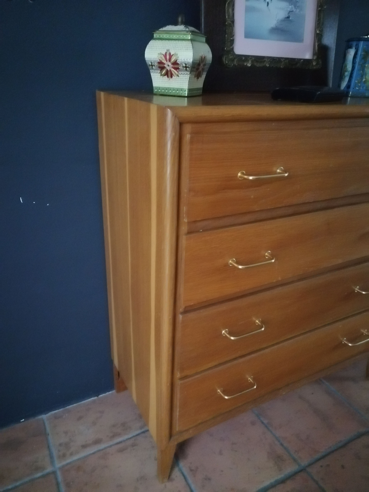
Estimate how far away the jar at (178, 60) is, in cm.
95.1
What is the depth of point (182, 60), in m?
0.888
